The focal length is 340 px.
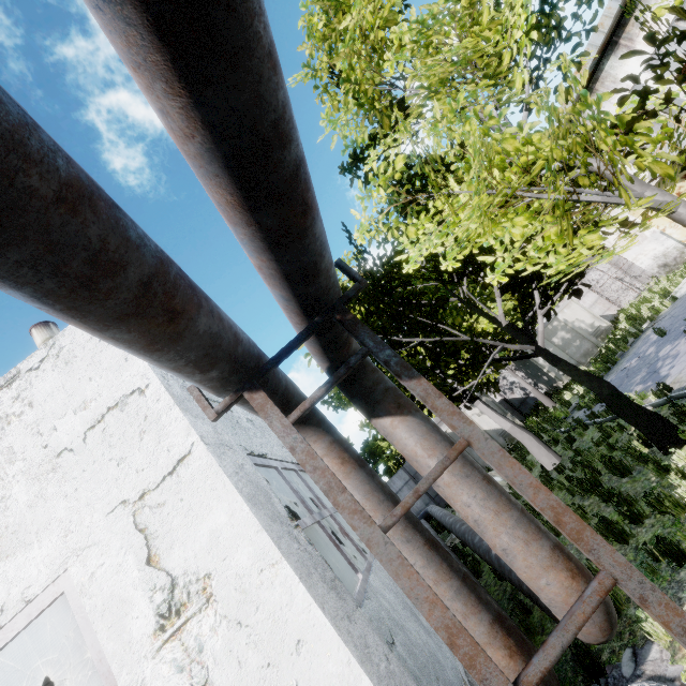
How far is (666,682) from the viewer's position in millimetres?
3758

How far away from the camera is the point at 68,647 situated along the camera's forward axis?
10914mm

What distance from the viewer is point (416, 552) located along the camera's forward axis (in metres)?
3.67

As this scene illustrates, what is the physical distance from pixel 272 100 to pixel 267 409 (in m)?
2.06

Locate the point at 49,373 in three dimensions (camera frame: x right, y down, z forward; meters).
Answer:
(-3.96, 0.41, 4.63)

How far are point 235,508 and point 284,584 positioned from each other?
0.89m

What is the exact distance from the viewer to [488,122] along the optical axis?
3385 mm

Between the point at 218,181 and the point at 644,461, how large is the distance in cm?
934

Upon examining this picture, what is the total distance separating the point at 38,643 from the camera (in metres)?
9.05

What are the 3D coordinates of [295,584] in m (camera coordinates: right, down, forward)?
(-0.46, 2.35, 3.34)

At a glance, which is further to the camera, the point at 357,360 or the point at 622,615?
the point at 622,615

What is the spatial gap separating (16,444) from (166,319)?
4.24 meters

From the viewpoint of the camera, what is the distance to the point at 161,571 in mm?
3541

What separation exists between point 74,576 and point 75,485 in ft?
3.07

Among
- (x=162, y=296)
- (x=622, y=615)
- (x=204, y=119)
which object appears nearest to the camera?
(x=204, y=119)

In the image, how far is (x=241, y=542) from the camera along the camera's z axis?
3.54 m

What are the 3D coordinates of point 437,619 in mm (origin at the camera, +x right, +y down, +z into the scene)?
(583, 1697, 2109)

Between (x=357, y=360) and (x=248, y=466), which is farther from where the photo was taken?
(x=248, y=466)

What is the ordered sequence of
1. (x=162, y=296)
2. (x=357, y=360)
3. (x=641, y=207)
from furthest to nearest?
(x=641, y=207), (x=357, y=360), (x=162, y=296)

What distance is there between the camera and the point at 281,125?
1.55 metres

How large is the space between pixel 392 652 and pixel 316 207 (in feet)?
15.8

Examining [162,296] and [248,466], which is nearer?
[162,296]

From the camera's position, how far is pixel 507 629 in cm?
340
